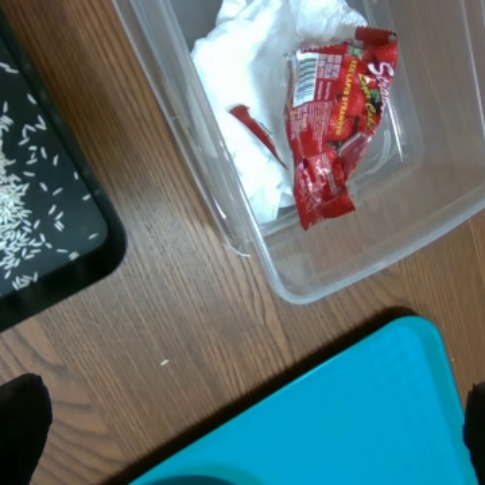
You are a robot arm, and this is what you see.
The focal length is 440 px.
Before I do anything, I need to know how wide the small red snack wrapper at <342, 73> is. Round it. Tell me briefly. Somewhere near 6 centimetres.
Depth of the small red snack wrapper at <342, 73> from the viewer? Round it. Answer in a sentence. I'd estimate 27 centimetres.
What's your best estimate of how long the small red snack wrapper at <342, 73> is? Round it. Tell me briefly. Looks like 11 centimetres.
